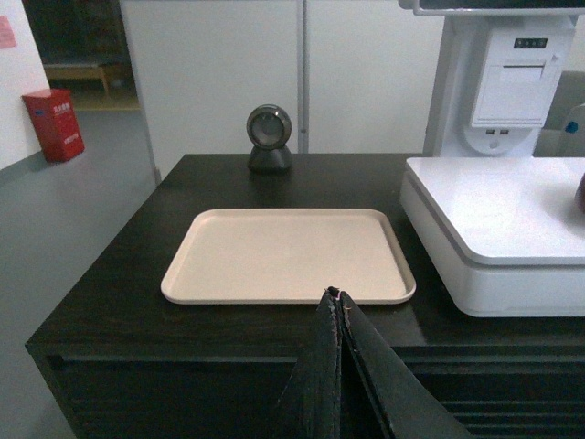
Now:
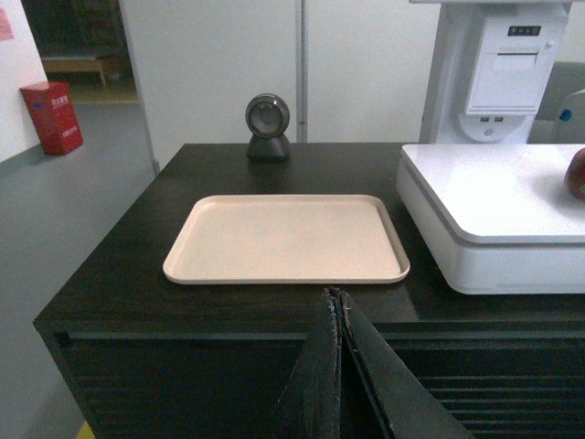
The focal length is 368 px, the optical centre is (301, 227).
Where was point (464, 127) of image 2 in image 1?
[469, 140]
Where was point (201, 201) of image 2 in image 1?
[201, 215]
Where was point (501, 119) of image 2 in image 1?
[506, 131]
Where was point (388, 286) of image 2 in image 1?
[393, 307]
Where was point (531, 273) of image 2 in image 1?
[542, 295]
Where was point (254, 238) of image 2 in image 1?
[255, 254]
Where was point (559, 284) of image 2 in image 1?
[572, 307]
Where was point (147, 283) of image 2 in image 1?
[145, 302]
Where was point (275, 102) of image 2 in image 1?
[277, 113]
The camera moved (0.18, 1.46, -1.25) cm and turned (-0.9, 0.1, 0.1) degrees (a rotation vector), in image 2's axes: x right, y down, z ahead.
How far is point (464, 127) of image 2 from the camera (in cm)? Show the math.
In image 1: (469, 140)
Lens distortion: small
With the camera's turn undone = (469, 140) rotated by (0.9, -0.1, -0.1) degrees = (469, 134)
Parallax in y = 134 − 127 = 7 px, too small to triangulate
Depth ≈ 65.1 cm
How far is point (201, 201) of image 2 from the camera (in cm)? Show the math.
In image 1: (201, 215)
Lens distortion: small
With the camera's turn undone = (201, 215) rotated by (0.9, -0.1, -0.1) degrees = (200, 209)
Parallax in y = 209 − 201 = 8 px, too small to triangulate
Depth ≈ 60.9 cm
